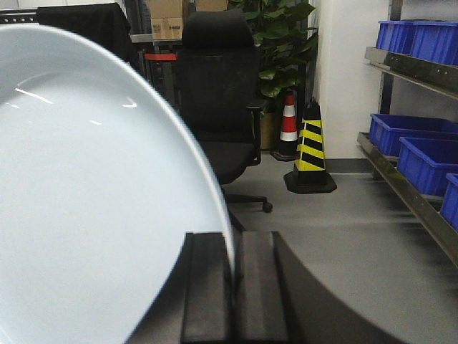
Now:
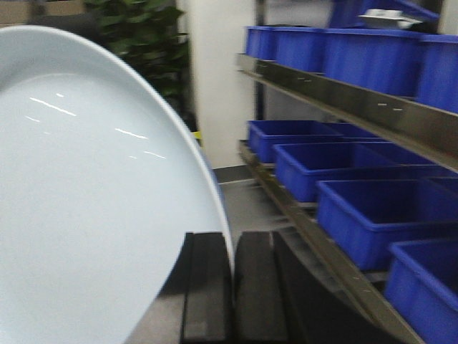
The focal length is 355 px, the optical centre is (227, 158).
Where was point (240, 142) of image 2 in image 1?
[361, 134]
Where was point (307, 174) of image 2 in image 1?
[435, 166]
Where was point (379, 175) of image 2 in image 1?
out of view
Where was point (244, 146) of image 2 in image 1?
[365, 138]
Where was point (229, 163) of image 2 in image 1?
[347, 155]
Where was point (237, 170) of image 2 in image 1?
[356, 163]
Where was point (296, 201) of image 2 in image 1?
[419, 195]
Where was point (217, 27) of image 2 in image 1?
[348, 20]
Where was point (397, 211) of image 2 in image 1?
out of view
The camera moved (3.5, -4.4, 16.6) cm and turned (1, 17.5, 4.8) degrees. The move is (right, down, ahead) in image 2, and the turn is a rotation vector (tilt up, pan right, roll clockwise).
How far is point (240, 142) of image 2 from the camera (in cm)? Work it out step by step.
Match in image 1: (361, 134)
Lens distortion: small
With the camera's turn undone = (361, 134) rotated by (-1, -17.5, -4.8) degrees = (245, 136)
Parallax in y = 136 − 142 = -6 px, too small to triangulate
Depth ≈ 226.8 cm
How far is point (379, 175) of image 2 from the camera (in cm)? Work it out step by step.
Match in image 1: out of view, so can't triangulate
Depth ≈ 150.0 cm
